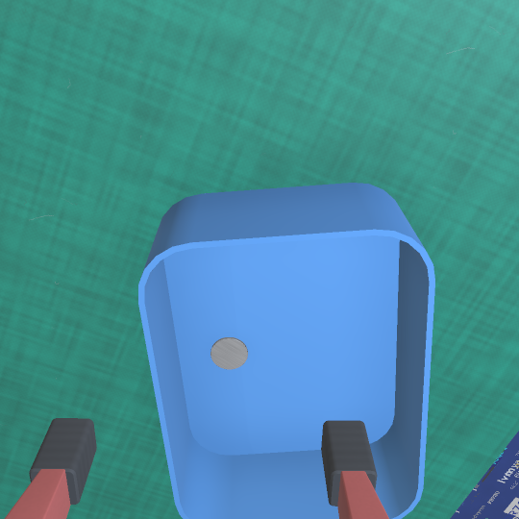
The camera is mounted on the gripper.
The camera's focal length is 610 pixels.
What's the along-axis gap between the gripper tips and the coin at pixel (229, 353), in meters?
0.195
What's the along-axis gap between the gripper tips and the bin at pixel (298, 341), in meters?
0.197
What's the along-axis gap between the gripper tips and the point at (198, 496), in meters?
0.155
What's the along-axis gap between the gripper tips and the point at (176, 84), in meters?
0.198
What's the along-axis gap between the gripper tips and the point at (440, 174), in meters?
0.199
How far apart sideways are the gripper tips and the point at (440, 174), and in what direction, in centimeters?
right 11.4
